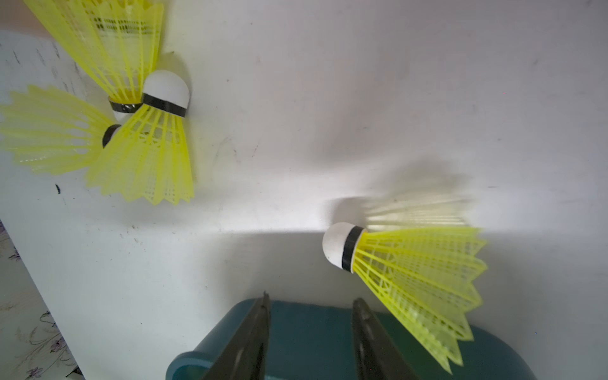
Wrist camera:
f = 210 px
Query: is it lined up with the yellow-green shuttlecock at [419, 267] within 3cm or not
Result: No.
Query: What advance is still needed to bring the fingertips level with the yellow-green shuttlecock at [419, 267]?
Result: Approximately 0.6in.
